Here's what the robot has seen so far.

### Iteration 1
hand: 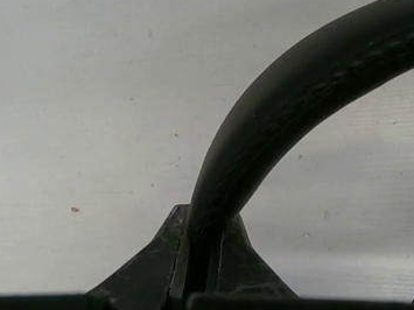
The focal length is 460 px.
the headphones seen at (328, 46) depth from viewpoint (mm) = 95

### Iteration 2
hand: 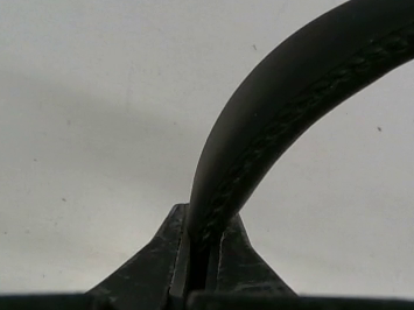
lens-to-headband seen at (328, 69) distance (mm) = 91
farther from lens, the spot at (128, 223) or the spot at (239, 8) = spot at (239, 8)
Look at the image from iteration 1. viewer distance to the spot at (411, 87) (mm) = 304
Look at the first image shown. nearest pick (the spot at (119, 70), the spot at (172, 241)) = spot at (172, 241)
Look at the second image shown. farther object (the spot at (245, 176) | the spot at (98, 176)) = spot at (98, 176)
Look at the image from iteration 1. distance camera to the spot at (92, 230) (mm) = 372
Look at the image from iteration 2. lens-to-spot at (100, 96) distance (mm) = 496
